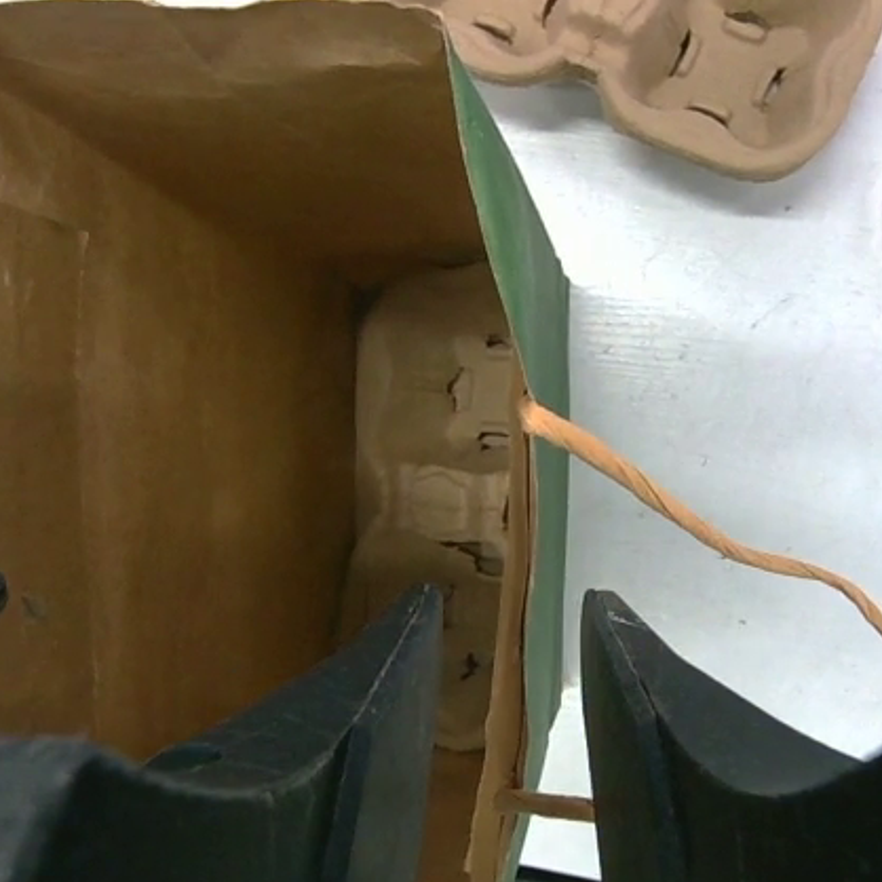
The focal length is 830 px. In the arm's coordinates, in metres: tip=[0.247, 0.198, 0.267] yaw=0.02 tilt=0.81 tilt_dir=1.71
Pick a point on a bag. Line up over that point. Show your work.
Bag: pixel (220, 292)
Where the gripper would land: (585, 505)
Error right in the image ≈ -0.116 m
Error up in the image ≈ 0.080 m
Image right, in the arm's axes = (cos(yaw), sin(yaw)) = (cos(0.02), sin(0.02)) = (1.000, 0.020)
Image up, in the arm's axes = (-sin(yaw), cos(yaw)) = (-0.020, 1.000)
Move = error right · image right + error up · image up = -0.116 · (1.000, 0.020) + 0.080 · (-0.020, 1.000) = (-0.118, 0.078) m
New position = tip + move = (0.247, 0.198) + (-0.118, 0.078) = (0.129, 0.276) m
Distance to move = √((-0.118)² + 0.078²) = 0.141 m
Lined up before moving (within 0.02 m)? 0.141 ≥ 0.02, so no
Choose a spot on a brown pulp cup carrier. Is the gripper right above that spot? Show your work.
Brown pulp cup carrier: pixel (741, 87)
Where the gripper would land: (585, 505)
Error right in the image ≈ 0.071 m
Error up in the image ≈ 0.192 m
Image right, in the arm's axes = (cos(yaw), sin(yaw)) = (cos(0.02), sin(0.02)) = (1.000, 0.020)
Image up, in the arm's axes = (-sin(yaw), cos(yaw)) = (-0.020, 1.000)
Move = error right · image right + error up · image up = 0.071 · (1.000, 0.020) + 0.192 · (-0.020, 1.000) = (0.067, 0.193) m
New position = tip + move = (0.247, 0.198) + (0.067, 0.193) = (0.314, 0.391) m
Distance to move = √(0.067² + 0.193²) = 0.204 m
Lined up (within 0.02 m)? 0.204 ≥ 0.02, so no
